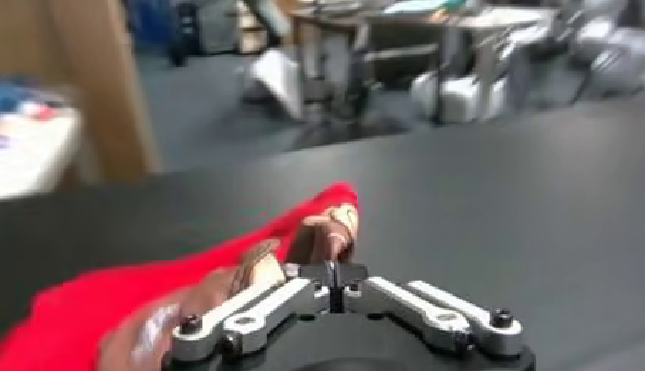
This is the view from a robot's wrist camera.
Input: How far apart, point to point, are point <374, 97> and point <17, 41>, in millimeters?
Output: About 2750 millimeters apart.
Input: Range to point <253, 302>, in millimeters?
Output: Around 189 millimeters.
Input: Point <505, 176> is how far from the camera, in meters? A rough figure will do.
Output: Close to 0.54 meters.
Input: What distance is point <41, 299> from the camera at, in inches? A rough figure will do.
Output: About 15 inches.
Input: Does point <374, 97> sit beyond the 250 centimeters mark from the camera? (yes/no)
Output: yes
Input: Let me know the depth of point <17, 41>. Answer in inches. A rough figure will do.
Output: About 46 inches from the camera.
